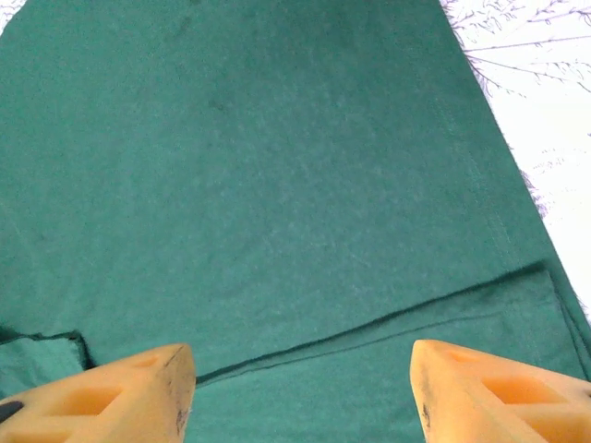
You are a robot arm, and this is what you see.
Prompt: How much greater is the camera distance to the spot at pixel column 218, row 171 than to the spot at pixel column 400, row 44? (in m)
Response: 0.062

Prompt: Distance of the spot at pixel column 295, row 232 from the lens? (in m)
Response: 0.232

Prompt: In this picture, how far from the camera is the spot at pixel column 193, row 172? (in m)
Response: 0.253

